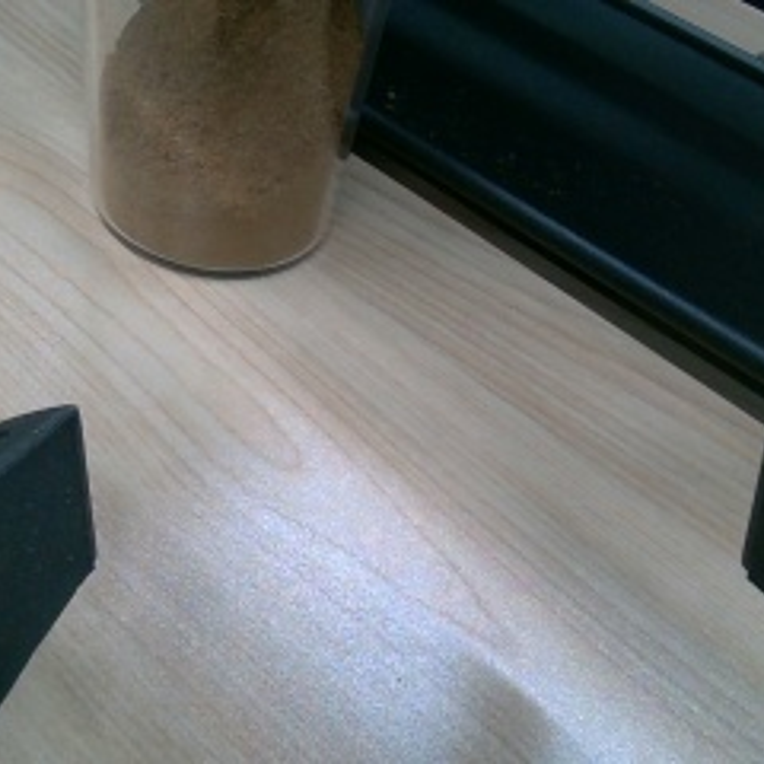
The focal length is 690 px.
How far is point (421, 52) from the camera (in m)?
0.18
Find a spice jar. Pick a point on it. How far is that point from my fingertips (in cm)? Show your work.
Where the fingertips would meet: pixel (410, 435), depth ≈ 11.2 cm
Spice jar: pixel (224, 128), depth ≈ 10.7 cm
Ahead = object depth − fingertip depth = 10.7 − 11.2 = -0.5 cm
Right of the fingertips ≈ -2.9 cm
Down from the fingertips ≈ -4.8 cm
Straight-line distance = √(ahead² + right² + down²) = √((-0.5)² + (-2.9)² + (-4.8)²) = 5.6 cm
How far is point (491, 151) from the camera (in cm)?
15.8
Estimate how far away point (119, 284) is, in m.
0.12
